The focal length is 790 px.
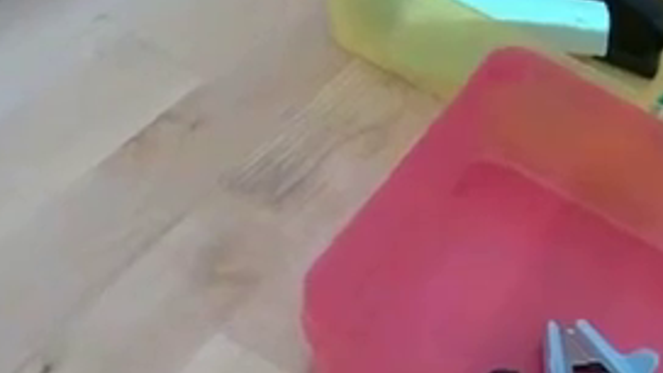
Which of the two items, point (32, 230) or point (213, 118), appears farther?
point (213, 118)

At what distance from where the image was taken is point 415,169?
33.3cm

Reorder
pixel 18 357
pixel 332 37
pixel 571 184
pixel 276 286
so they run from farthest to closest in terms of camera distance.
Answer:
1. pixel 332 37
2. pixel 571 184
3. pixel 276 286
4. pixel 18 357

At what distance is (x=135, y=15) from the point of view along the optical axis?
1.492 ft

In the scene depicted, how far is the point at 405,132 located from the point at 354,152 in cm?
3.2

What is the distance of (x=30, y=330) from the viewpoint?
0.331m

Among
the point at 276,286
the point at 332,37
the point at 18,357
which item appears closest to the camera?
the point at 18,357

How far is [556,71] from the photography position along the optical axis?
0.369 meters

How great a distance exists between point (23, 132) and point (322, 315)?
7.37 inches

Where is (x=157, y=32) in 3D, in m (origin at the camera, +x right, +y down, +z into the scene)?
(-0.086, -0.079, 0.449)

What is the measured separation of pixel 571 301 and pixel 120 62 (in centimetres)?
25.3

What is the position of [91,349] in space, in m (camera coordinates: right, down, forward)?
(-0.090, 0.064, 0.327)

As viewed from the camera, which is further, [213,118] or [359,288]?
[213,118]

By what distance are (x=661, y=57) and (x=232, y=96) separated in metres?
0.270

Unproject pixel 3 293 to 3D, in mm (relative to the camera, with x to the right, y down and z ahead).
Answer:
(-124, 43, 340)

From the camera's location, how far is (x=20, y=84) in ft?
1.358

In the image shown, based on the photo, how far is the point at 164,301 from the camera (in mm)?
344

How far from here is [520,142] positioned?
1.322ft

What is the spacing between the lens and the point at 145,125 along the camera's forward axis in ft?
1.332

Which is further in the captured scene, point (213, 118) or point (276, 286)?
point (213, 118)

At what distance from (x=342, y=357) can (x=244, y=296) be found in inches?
3.04

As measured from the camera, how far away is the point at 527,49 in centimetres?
37.1

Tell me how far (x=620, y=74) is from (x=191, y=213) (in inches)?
10.64
